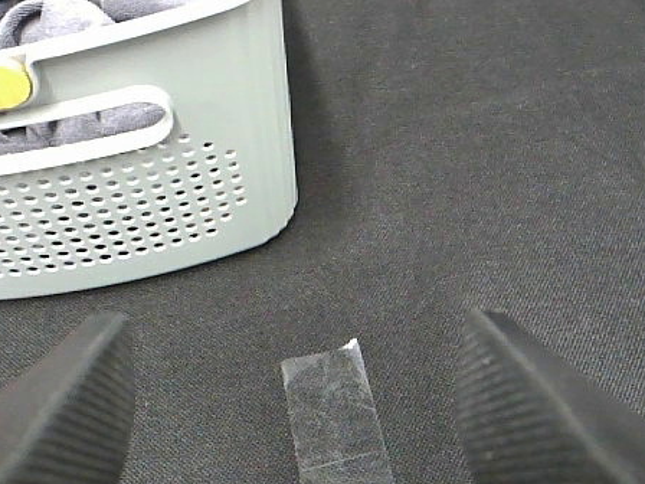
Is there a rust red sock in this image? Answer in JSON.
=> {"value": false}
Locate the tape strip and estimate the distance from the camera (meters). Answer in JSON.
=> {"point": [341, 445], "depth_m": 0.37}
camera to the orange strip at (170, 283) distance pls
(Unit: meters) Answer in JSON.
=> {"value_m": null}
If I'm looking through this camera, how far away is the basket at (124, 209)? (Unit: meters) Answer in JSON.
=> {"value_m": 0.37}
